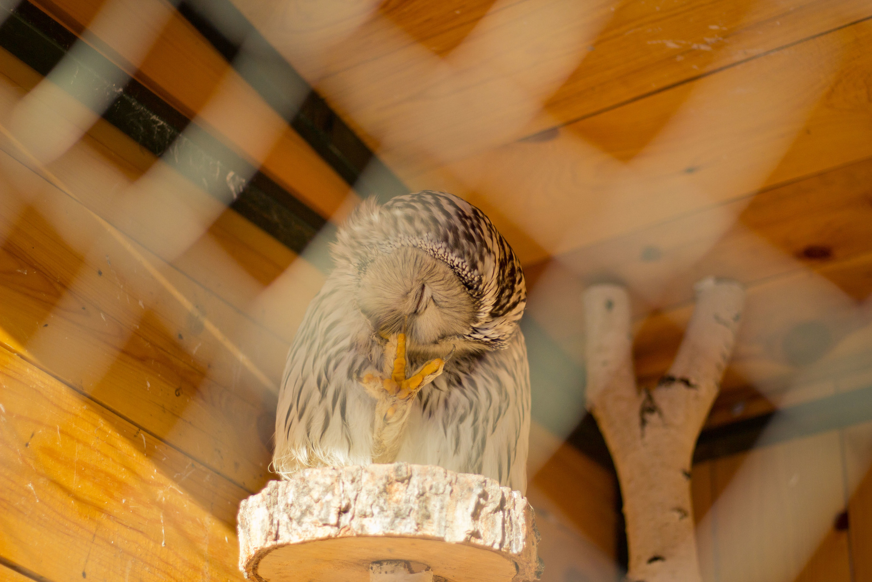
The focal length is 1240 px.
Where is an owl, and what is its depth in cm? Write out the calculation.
Position in the image: (411, 347)
Edges: (377, 460), (453, 195)
Size in pixels = √((453 − 377)² + (460 − 195)²) = 276 px
True size ≈ 25.0 cm
Depth = focal length × true size ÷ size in pixels = 1240 × 25.0 ÷ 276 = 112.3 cm
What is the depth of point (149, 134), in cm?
121.9
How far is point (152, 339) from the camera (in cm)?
117.7
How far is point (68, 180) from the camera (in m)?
1.132
